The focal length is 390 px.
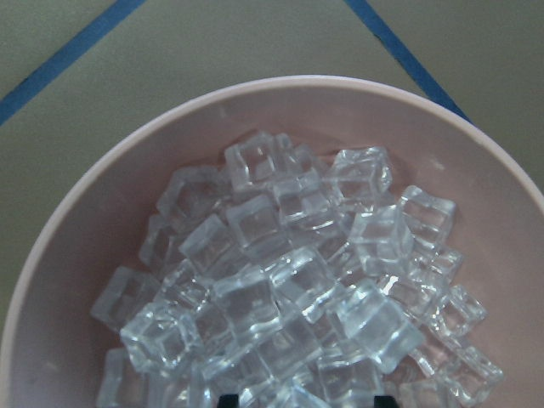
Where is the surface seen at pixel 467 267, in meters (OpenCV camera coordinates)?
(0.093, 0.031, 0.188)

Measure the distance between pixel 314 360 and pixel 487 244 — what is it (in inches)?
3.61

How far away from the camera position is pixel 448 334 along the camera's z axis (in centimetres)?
18.3

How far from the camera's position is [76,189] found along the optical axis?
0.12 meters

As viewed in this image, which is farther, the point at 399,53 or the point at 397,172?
the point at 399,53

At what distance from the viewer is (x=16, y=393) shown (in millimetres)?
125

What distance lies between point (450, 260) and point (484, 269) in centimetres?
1.5

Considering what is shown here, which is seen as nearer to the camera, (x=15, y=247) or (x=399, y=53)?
(x=15, y=247)

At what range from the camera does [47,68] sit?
0.22 meters

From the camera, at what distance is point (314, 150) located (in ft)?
0.59

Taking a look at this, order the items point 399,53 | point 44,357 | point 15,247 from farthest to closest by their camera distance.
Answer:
1. point 399,53
2. point 15,247
3. point 44,357

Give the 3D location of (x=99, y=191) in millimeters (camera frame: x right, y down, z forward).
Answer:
(-58, -4, 133)

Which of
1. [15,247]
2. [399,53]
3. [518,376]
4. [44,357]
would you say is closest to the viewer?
[44,357]

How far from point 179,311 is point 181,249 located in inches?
1.04

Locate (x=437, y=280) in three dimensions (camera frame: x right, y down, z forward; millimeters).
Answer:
(77, 37, 185)

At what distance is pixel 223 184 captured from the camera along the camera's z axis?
0.567 ft

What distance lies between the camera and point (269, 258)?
17.1cm

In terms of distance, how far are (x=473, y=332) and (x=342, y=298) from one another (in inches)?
2.66

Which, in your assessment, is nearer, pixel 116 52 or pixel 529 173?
pixel 116 52

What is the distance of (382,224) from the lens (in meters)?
0.18

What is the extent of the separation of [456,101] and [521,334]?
0.449 ft

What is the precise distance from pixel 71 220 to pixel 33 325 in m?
0.04

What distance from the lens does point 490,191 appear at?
6.07 inches
